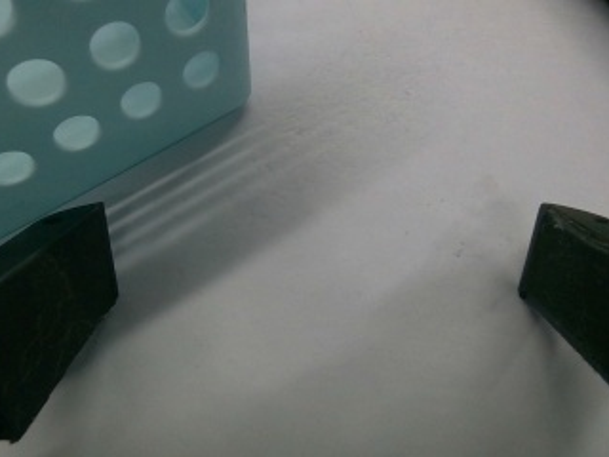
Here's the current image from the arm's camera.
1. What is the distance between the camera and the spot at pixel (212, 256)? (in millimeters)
97
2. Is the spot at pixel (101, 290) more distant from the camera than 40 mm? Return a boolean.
true
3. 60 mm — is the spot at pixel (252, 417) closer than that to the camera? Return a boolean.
false
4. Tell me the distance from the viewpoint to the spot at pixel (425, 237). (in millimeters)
101
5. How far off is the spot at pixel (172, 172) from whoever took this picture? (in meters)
0.106
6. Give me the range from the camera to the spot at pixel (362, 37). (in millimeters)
128
